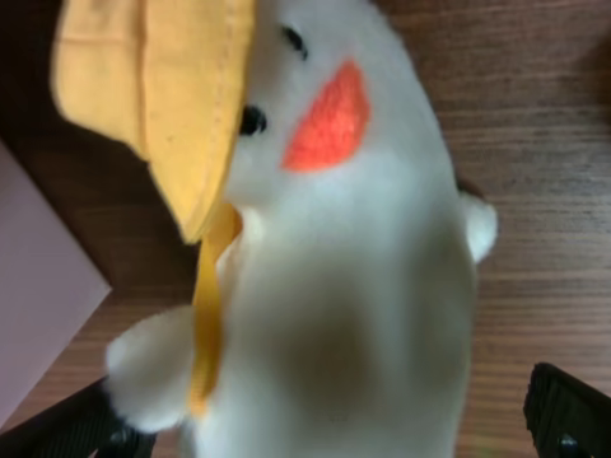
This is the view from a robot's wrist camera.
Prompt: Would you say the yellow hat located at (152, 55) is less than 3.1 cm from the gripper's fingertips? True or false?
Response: False

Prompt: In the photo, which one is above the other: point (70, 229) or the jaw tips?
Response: Point (70, 229)

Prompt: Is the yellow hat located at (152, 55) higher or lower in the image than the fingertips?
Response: Higher

